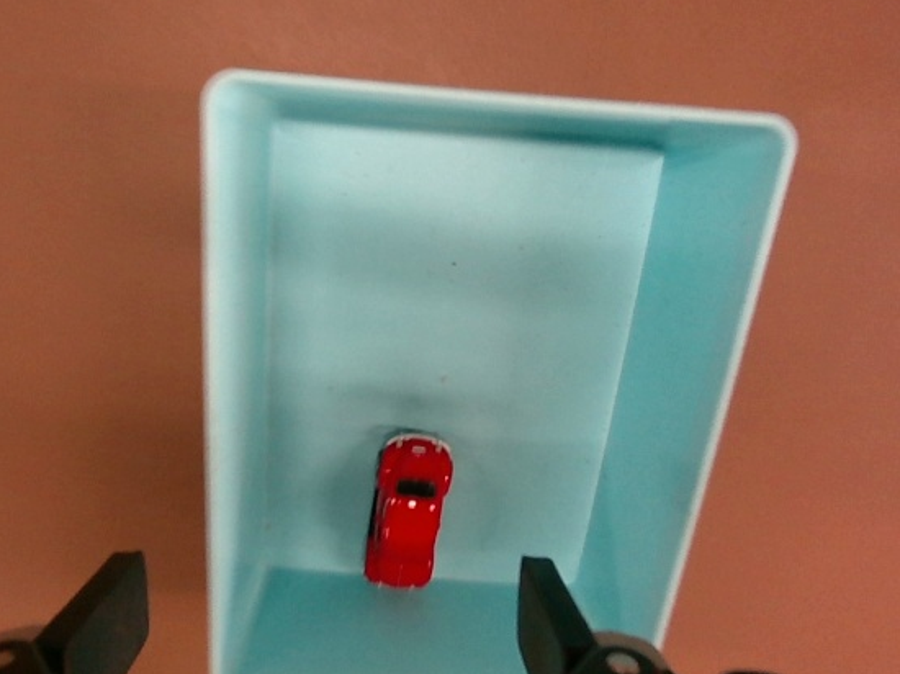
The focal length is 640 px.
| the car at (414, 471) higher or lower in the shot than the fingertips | higher |
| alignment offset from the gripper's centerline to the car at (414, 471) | 1.3 in right and 1.6 in down |
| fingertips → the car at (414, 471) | 8.5 in |
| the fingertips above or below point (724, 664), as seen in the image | above |
